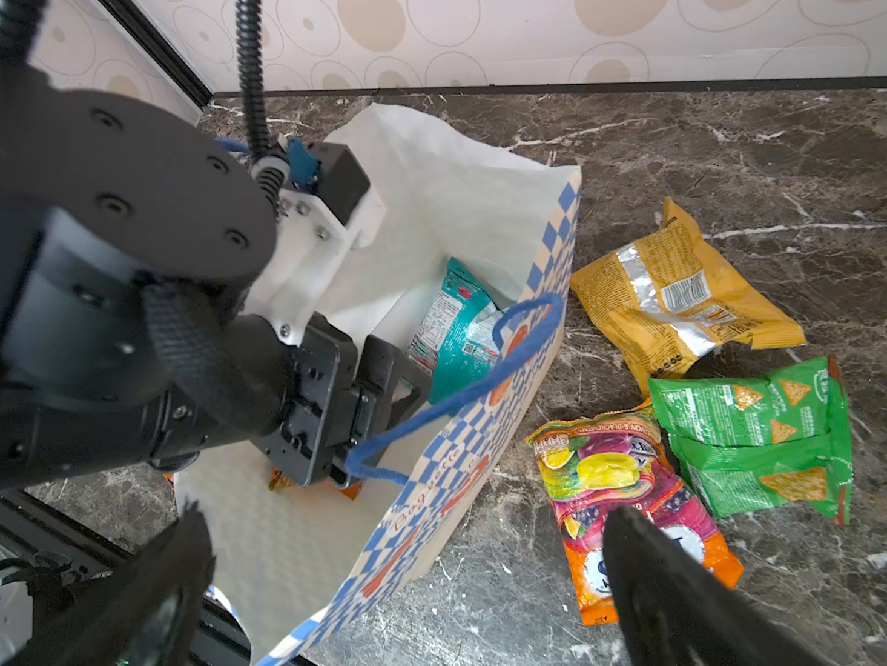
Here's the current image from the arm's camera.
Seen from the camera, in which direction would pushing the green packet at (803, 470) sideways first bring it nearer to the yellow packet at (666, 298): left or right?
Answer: left
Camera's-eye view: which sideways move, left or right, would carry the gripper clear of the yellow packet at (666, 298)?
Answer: left
